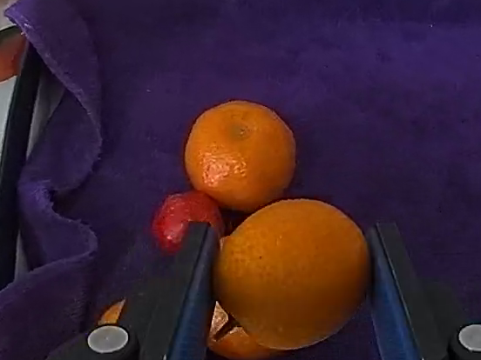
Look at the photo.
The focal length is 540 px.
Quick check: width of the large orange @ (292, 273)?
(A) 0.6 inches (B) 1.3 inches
B

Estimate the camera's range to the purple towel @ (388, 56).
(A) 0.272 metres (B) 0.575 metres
A

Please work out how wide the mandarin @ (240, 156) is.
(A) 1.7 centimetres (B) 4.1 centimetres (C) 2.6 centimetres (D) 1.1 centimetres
B

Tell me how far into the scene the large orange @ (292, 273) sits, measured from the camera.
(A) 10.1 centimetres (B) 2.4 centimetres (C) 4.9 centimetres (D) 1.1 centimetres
A

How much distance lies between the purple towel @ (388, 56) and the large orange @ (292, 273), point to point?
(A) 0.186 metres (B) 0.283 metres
A

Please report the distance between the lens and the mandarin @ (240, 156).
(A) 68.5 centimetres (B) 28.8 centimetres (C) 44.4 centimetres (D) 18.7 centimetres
D

